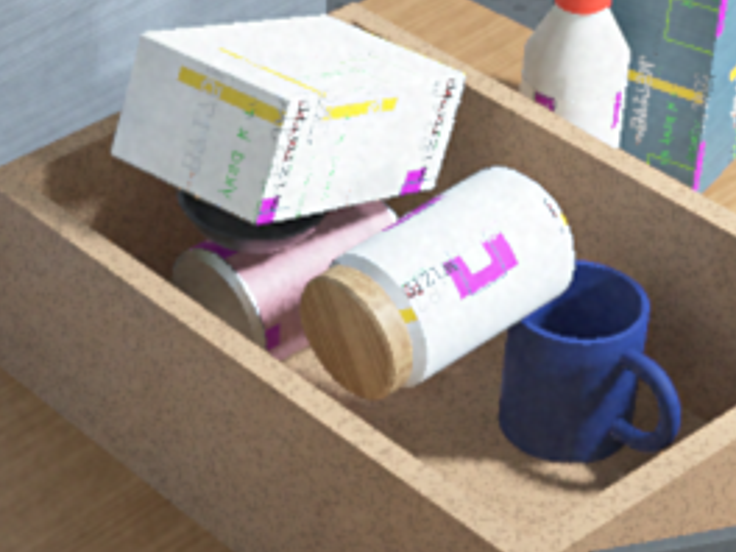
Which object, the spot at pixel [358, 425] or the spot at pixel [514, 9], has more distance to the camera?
spot at pixel [514, 9]
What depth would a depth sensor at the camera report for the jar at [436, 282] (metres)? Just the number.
1.13
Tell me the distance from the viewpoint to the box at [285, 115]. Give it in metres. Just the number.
1.14
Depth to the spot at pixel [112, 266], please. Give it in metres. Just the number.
1.17
